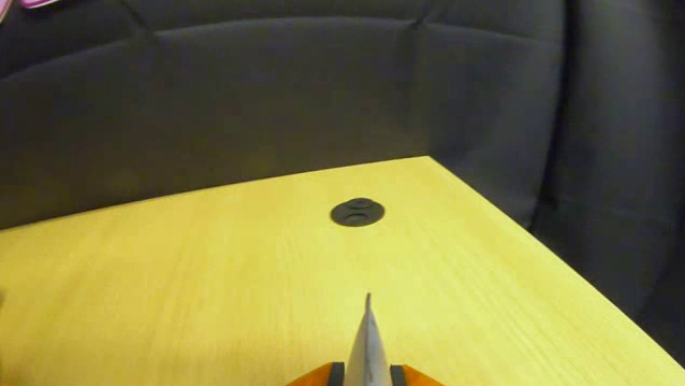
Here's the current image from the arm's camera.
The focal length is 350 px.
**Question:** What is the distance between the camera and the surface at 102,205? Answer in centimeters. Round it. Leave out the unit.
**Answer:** 41

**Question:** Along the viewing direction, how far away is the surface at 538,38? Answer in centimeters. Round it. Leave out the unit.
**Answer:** 41

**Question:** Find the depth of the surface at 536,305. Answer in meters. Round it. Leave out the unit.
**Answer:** 0.20

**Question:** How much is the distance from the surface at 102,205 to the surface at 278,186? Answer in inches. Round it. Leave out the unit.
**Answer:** 11

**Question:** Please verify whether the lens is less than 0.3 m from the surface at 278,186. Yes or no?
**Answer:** no

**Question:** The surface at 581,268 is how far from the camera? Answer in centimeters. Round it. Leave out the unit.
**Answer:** 48

